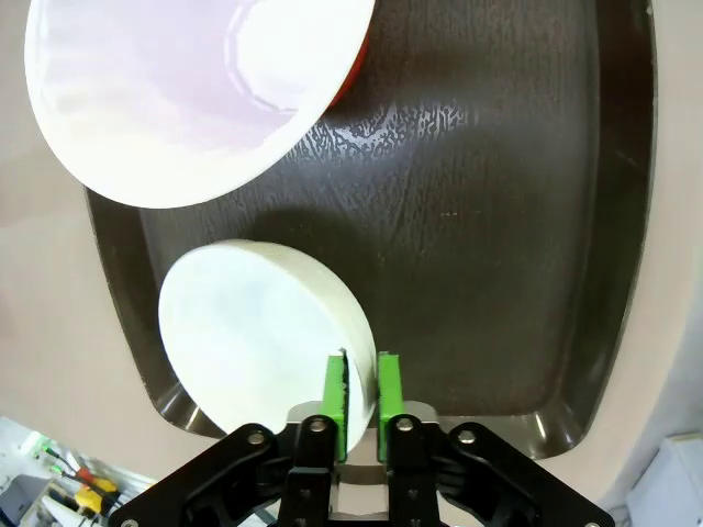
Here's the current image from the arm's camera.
Farther one, point [689, 393] or the white bowl at [253, 329]? Answer in a sentence. Point [689, 393] is more distant.
Compute the depth of point [310, 32] in camera coordinates. [mm] Tell me briefly. Close to 157 mm.
I'd like the distance from the camera to point [383, 96]. [mm] Answer in a sentence. Point [383, 96] sits about 167 mm away.
What distance is there between point [689, 393] and the white bowl at [253, 329]? [mm] Tell me briefly. Estimated: 1846 mm.
Say how much deeper point [444, 154] sits than point [338, 379]. [mm] Tell me briefly. 49 mm, approximately.
Is point [499, 370] located more distant from the camera compared to point [510, 447]? yes
